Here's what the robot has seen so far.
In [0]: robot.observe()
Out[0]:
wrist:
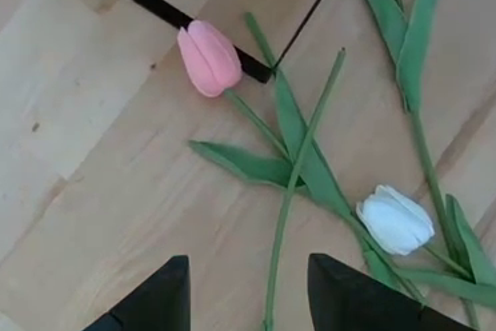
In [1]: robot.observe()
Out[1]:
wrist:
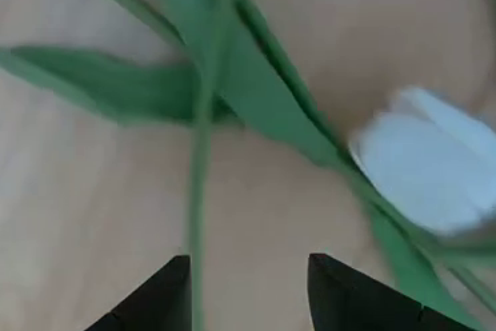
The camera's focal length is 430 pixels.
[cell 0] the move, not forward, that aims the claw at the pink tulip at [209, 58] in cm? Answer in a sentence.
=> Move the gripper 0.8 centimeters left and 4.3 centimeters up.
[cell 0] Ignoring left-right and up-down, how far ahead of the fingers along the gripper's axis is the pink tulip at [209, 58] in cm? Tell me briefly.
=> 17.1 centimeters more.
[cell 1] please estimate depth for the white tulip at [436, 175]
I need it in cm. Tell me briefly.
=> 11.9 centimeters from the camera.
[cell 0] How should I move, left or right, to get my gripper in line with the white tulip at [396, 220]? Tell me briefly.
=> Looks like right.
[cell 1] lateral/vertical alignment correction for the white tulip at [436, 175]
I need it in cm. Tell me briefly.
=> 5.4 centimeters right and 1.9 centimeters up, roughly.
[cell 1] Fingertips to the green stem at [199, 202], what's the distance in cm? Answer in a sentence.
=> The green stem at [199, 202] is 4.5 centimeters away.
